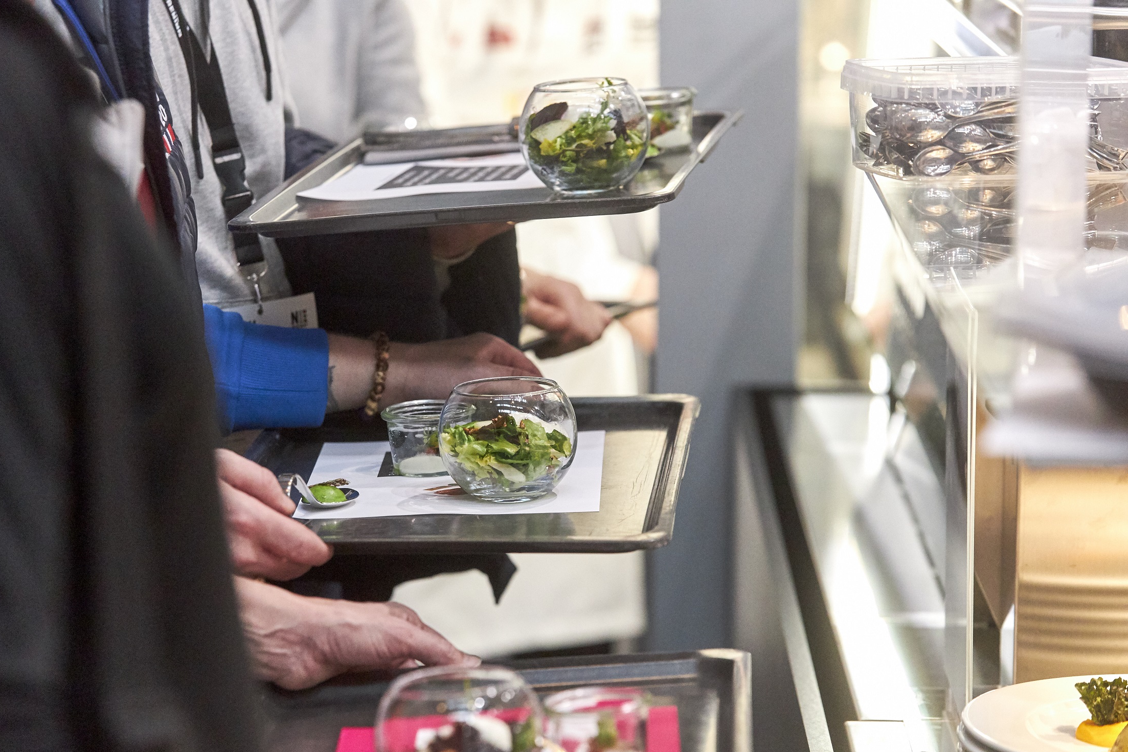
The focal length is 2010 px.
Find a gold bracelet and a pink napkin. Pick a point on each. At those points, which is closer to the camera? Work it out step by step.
Gold bracelet: at (378, 371), depth ≈ 165.8 cm
Pink napkin: at (656, 745), depth ≈ 125.5 cm
Compare the depths: 125.5 < 165.8
Closer: pink napkin
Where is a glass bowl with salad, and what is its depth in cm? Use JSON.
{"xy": [458, 738], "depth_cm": 118.8}
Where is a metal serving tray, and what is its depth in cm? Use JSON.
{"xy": [467, 202], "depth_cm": 151.6}
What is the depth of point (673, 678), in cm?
132.8
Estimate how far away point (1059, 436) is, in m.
1.006
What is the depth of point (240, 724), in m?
1.055
